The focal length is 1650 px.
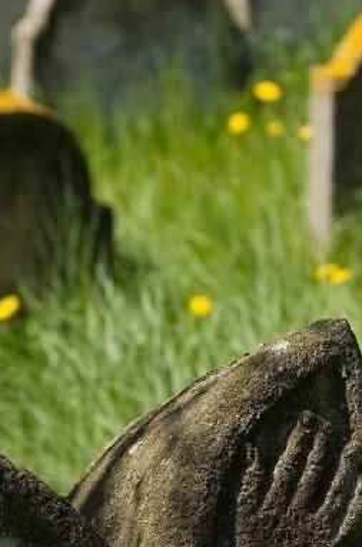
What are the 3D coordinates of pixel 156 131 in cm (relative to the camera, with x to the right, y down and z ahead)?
(-9, -52, 603)

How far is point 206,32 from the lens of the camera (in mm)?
6389

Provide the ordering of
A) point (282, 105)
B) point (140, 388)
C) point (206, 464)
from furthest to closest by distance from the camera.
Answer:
point (282, 105) > point (140, 388) > point (206, 464)

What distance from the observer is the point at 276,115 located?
6222 millimetres

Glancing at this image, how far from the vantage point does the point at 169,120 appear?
19.9 feet

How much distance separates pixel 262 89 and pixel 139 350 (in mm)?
2109

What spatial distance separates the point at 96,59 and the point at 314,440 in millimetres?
4736

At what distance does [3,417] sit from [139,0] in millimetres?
2723

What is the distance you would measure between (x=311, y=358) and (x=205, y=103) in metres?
4.84

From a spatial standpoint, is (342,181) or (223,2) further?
(223,2)

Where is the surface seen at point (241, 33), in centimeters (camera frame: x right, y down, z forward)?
(24, -96, 661)

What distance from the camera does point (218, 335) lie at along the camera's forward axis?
3641 millimetres

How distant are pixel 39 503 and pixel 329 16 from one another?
5.71 metres

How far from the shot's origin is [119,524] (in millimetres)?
1535

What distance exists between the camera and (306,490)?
151cm

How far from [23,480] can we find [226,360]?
2.09 meters

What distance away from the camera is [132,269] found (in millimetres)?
4665

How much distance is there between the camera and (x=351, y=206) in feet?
15.9

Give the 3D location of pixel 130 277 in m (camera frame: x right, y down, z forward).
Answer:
(-0.14, 0.01, 4.58)

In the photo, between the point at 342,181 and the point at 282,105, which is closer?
the point at 342,181

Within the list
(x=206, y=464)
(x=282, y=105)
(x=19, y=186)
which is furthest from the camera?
(x=282, y=105)

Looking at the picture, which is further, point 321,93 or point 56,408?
point 321,93

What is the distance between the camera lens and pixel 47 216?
179 inches
